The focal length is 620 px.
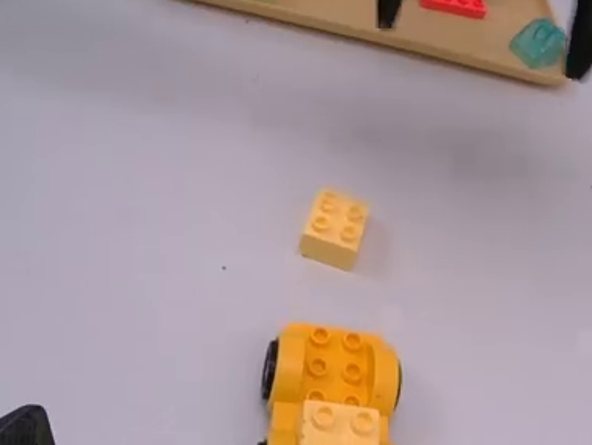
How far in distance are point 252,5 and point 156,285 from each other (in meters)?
0.260

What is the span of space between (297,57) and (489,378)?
0.276 metres

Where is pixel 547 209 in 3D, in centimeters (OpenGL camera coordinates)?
(17.3, 0.9, -41.0)

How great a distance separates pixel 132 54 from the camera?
43.2cm

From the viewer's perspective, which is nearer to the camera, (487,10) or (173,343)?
(173,343)

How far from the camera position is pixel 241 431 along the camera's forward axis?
275 mm

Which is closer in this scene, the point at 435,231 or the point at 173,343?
the point at 173,343

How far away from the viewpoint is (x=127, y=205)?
0.346 meters

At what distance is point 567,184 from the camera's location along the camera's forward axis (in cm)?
43.3

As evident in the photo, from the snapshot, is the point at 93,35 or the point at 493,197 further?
the point at 93,35

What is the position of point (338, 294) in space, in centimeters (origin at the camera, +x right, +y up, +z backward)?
(2.3, -3.9, -33.2)

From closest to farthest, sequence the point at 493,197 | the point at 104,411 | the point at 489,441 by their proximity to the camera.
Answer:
the point at 104,411
the point at 489,441
the point at 493,197

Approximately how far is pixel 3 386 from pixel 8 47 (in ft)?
0.777

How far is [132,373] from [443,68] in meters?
0.350

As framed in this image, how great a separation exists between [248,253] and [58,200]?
0.104 meters

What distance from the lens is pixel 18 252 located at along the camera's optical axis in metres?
0.314

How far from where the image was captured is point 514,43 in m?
0.533

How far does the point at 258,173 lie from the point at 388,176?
0.086 metres

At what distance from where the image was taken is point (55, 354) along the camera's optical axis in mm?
284

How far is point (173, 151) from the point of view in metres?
0.378

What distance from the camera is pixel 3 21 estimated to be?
0.427 metres

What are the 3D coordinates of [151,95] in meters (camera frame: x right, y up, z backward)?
(-0.093, 0.083, -0.408)

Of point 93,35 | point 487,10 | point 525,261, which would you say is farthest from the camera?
point 487,10
